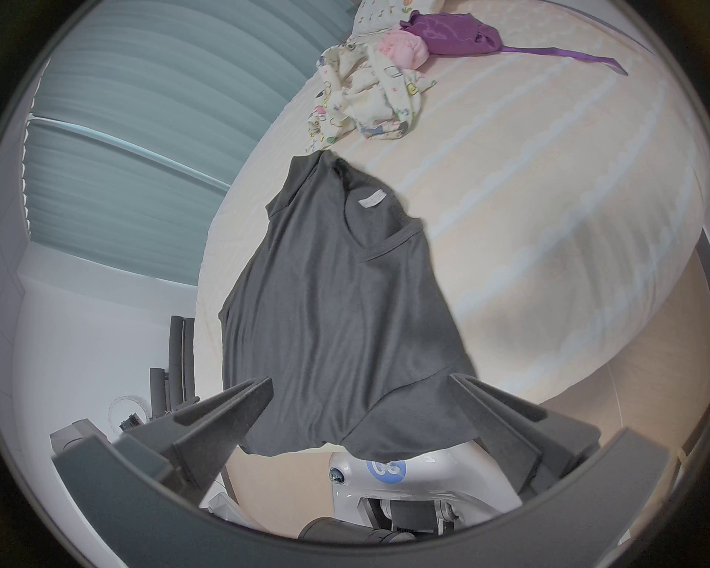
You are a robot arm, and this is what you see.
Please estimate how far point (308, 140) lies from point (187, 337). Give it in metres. approximately 2.461 metres
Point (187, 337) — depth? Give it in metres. approximately 1.739 metres
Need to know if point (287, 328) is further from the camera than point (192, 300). no
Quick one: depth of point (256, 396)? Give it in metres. approximately 0.074 metres
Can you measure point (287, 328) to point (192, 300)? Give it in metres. approximately 2.624 metres
